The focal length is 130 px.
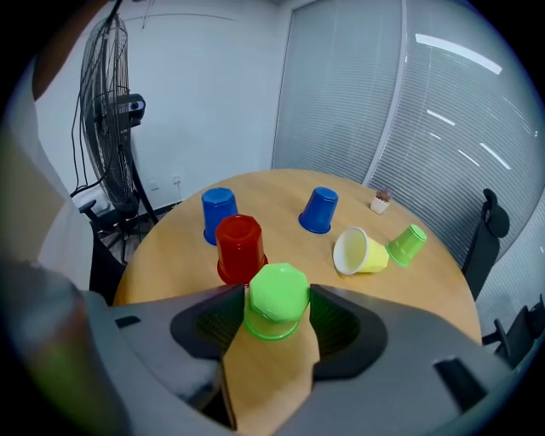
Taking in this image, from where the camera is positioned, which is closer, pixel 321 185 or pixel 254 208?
pixel 254 208

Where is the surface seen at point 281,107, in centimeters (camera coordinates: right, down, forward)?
(7.7, -118.9, 109.9)

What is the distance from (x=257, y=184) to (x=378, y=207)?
0.397 metres

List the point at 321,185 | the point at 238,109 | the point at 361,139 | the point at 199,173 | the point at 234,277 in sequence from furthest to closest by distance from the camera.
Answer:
1. the point at 199,173
2. the point at 238,109
3. the point at 361,139
4. the point at 321,185
5. the point at 234,277

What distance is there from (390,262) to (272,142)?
5.419ft

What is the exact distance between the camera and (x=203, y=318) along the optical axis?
0.049 metres

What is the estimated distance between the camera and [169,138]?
36.21 inches

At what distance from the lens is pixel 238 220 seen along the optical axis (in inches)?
5.45

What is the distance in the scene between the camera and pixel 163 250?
0.173m

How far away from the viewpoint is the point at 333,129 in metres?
0.819

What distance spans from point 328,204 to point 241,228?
0.536 ft

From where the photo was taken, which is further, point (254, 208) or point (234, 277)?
point (254, 208)

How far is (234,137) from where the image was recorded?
1259 mm

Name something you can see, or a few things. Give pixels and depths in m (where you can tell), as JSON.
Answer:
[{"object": "small white pot", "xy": [380, 203], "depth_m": 0.339}, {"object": "yellow cup", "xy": [362, 252], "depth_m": 0.155}, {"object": "floor fan", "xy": [106, 128]}, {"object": "upside-down red cup", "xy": [239, 248], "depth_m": 0.115}, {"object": "green cup", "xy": [277, 300], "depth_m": 0.088}]

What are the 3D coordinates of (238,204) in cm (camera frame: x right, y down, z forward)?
(-8.5, -3.6, 29.5)

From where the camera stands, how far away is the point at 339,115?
28.86 inches

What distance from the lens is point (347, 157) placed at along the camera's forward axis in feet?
2.729

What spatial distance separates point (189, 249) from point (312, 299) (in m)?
0.196
